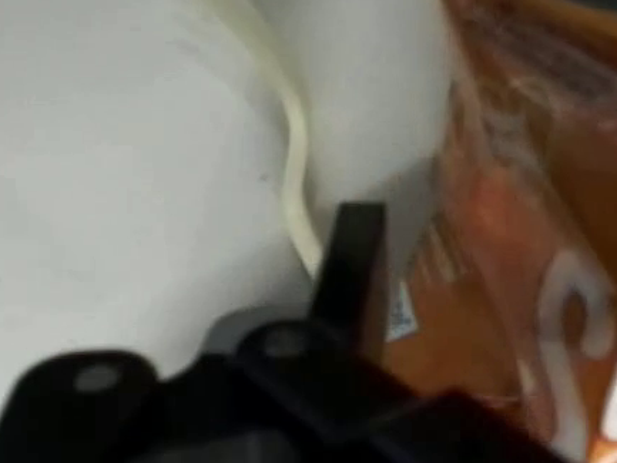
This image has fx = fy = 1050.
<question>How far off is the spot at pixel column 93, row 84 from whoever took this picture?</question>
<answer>approximately 0.238 m</answer>
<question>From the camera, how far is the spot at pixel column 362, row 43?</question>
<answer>approximately 0.222 m</answer>
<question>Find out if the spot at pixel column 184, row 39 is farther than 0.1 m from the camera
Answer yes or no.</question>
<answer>yes</answer>
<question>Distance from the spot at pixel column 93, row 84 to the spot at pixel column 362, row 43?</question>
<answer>approximately 0.061 m</answer>
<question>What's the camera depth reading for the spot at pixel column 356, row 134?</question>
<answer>approximately 0.226 m</answer>
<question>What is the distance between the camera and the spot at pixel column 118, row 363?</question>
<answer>approximately 0.115 m</answer>
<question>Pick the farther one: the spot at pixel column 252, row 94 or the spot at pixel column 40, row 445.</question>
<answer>the spot at pixel column 252, row 94</answer>
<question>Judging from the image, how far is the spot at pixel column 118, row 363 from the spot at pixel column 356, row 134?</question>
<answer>approximately 0.120 m</answer>
